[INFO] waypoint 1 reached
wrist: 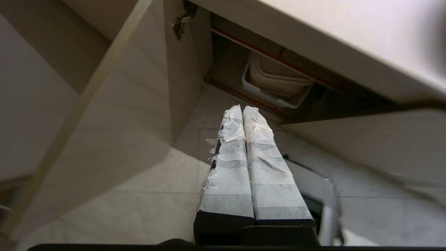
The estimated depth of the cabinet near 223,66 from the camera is 1060 mm.
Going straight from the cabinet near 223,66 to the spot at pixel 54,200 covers 863 mm.
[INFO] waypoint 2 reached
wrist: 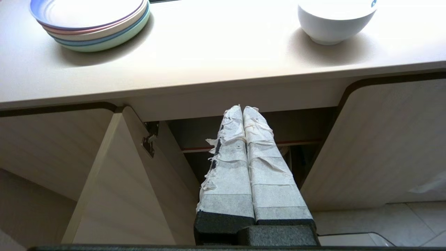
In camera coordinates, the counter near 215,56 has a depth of 389 mm.
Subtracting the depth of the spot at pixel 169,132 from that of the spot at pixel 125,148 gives -238 mm.
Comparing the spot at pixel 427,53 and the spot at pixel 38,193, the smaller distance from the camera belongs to the spot at pixel 427,53.
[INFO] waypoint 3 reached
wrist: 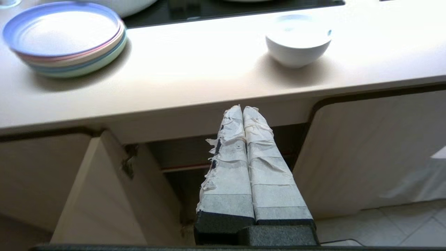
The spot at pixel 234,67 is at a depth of 429 mm.
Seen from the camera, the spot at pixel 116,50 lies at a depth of 444 mm.
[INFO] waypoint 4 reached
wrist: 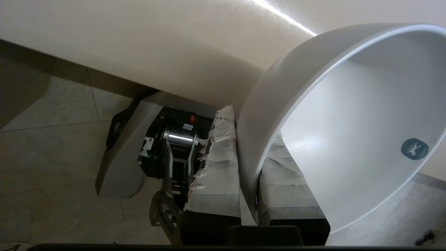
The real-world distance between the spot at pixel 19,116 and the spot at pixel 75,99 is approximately 235 mm.
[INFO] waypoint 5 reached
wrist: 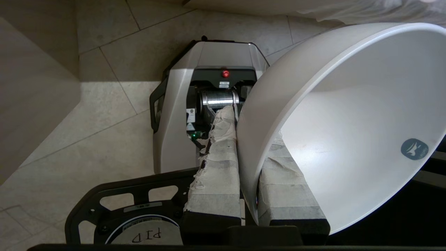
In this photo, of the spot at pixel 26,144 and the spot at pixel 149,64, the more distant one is the spot at pixel 149,64.
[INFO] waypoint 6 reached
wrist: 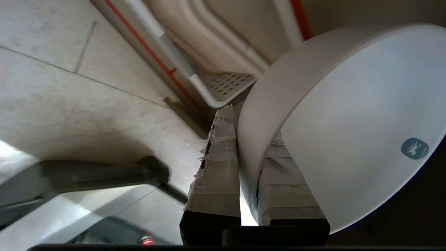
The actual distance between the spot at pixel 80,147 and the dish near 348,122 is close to 647 mm.
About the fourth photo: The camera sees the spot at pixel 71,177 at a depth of 1164 mm.
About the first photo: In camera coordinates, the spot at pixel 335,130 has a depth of 671 mm.
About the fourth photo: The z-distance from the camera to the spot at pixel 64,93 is 983 mm.
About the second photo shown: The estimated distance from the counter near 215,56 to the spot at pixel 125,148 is 224 mm.
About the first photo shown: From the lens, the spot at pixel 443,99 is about 272 mm away.
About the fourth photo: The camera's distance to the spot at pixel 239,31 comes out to 211 mm.
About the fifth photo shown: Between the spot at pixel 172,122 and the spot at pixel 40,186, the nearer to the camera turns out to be the spot at pixel 172,122.
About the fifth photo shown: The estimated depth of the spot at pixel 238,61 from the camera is 905 mm.
